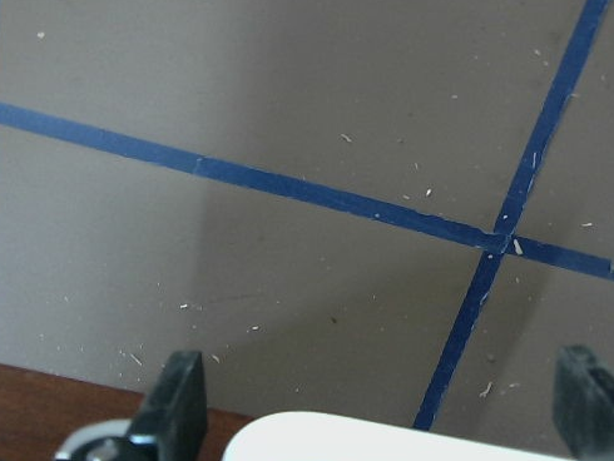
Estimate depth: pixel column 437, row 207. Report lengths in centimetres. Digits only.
26.2

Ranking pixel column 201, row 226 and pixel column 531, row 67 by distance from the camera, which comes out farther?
pixel column 201, row 226

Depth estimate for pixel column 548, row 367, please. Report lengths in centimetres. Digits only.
29.0

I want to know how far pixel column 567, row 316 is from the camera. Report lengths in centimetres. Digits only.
27.8

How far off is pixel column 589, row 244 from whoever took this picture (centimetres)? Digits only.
26.3

